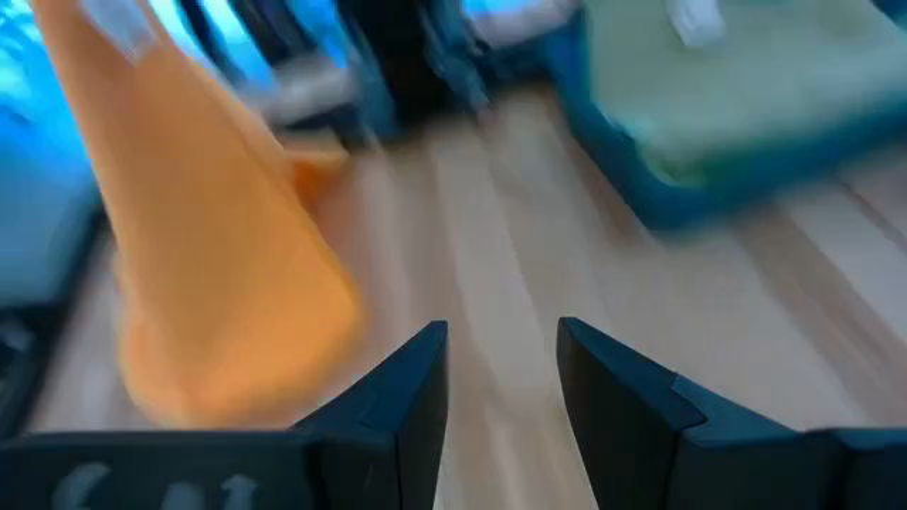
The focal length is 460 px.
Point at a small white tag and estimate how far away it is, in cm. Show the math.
Pixel: (703, 26)
Endpoints: (673, 24), (723, 24)
Size in the image = 723 - 673 = 50 px
Actual size ≈ 4.0 cm
Distance from the camera = focal length · actual size / size in the image = 460 · 4.0 / 50 = 36.8 cm
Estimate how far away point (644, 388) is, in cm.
7.0
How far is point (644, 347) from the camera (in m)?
0.27
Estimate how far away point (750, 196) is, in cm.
29.6
